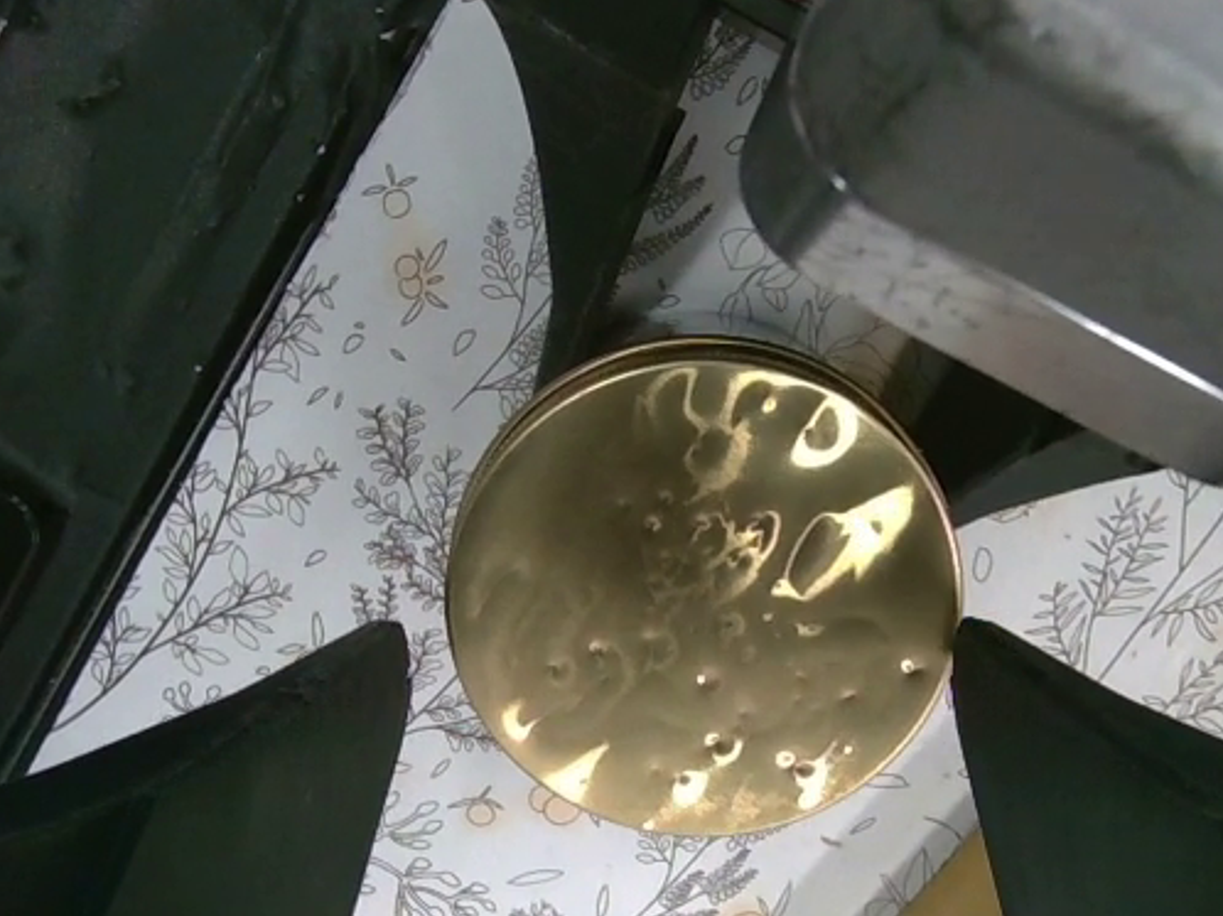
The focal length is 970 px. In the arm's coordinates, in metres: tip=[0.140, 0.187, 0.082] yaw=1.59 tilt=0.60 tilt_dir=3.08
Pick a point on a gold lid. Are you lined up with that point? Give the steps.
Gold lid: pixel (706, 568)
Spot straight below the gripper: (678, 632)
Offset right in the picture: about 0.004 m
Offset up in the picture: about 0.011 m
Picture right, in the arm's axes = (cos(yaw), sin(yaw)) = (cos(1.59), sin(1.59)) = (-0.019, 1.000)
Picture up, in the arm's axes = (-sin(yaw), cos(yaw)) = (-1.000, -0.019)
Move = offset right * picture right + offset up * picture up = 0.004 * (-0.019, 1.000) + 0.011 * (-1.000, -0.019) = (-0.011, 0.004) m
New position = tip + move = (0.140, 0.187) + (-0.011, 0.004) = (0.129, 0.191) m
Length of the move = sqrt((-0.011)^2 + 0.004^2) = 0.012 m
Lined up (within 0.02 m)? 0.012 < 0.02, so yes
